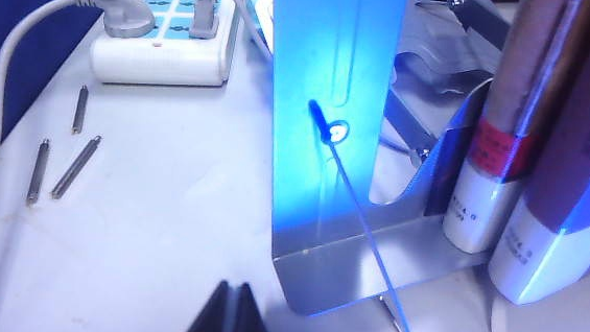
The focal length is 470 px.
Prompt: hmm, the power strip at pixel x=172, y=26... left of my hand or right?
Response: Left.

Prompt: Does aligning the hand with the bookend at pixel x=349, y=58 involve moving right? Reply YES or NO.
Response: YES.

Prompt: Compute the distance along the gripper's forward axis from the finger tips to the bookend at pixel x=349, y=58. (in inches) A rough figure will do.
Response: Around 3 in.

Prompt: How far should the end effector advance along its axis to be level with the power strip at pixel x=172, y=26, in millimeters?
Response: Around 269 mm.

